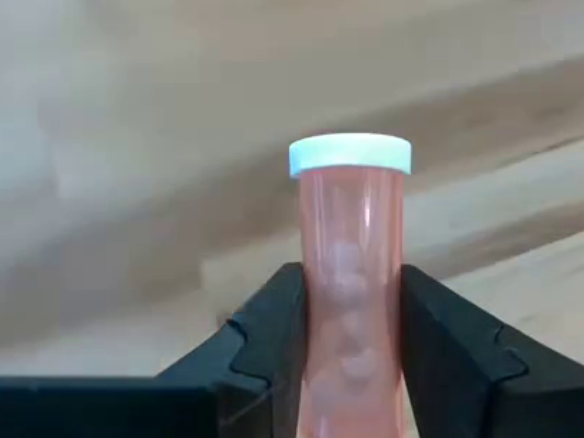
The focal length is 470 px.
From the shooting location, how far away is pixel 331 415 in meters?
0.094

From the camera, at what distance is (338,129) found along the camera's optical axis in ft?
0.721

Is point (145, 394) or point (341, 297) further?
point (341, 297)

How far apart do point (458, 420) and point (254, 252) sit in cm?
15.1

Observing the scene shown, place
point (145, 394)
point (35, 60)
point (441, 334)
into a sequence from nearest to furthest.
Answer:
1. point (145, 394)
2. point (441, 334)
3. point (35, 60)

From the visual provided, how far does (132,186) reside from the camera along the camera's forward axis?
211 millimetres

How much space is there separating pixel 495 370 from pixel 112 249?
7.20 inches

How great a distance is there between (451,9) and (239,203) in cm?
14.4

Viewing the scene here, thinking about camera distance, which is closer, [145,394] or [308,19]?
[145,394]

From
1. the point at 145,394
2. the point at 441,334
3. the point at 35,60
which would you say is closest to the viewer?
the point at 145,394

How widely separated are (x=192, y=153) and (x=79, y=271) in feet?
0.234

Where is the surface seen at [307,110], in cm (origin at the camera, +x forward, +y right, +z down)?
(21.9, 0.7, -5.1)

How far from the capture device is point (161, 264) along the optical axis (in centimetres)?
21.1

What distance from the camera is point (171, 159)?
8.38 inches

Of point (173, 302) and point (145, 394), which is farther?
point (173, 302)

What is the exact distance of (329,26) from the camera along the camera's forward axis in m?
0.221

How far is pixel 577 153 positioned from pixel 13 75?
273mm

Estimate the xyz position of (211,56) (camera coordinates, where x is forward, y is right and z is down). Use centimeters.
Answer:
(21.6, -3.7, -7.6)

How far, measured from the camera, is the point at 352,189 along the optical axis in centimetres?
9.4

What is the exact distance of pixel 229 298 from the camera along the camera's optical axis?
21.3cm

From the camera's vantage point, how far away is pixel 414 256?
0.221 meters

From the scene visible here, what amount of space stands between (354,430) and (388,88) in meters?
0.171

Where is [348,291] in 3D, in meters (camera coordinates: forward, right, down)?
(0.093, 0.011, 0.014)
